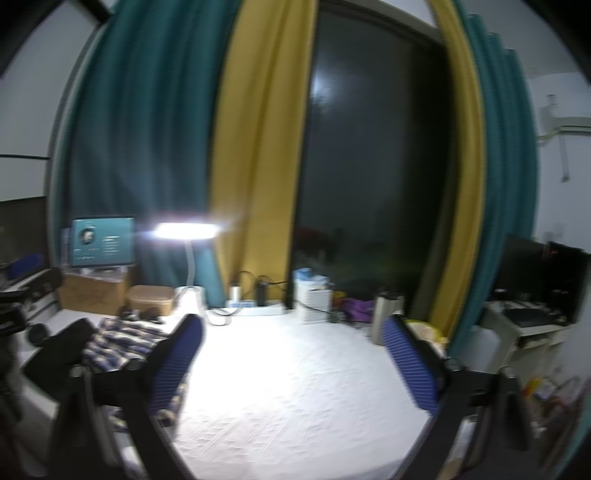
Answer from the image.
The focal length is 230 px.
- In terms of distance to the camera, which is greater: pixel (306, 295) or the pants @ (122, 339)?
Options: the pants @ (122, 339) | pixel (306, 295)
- pixel (306, 295)
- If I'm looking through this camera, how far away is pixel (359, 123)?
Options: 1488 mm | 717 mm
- 717 mm
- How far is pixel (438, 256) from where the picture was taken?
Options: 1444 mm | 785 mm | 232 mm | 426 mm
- 785 mm
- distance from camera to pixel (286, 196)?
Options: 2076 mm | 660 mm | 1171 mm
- 660 mm
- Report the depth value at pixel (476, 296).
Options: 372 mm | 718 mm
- 718 mm
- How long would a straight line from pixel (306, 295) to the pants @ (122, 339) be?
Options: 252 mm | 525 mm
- 525 mm
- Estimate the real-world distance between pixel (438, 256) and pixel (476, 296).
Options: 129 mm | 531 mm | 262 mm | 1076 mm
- 262 mm
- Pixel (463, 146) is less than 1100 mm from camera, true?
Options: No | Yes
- Yes
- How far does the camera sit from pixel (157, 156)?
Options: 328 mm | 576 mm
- 576 mm
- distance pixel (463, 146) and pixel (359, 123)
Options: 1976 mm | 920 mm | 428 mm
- 428 mm
